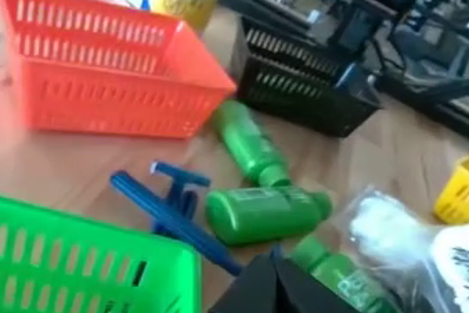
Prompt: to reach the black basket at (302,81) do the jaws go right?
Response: yes

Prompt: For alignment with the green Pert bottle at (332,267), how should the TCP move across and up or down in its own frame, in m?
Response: 0.049 m right and 0.068 m down

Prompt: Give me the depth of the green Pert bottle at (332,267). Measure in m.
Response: around 0.264 m

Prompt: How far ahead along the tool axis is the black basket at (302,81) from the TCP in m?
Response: around 0.349 m

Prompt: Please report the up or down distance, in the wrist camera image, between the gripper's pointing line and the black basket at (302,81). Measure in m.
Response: 0.023 m up

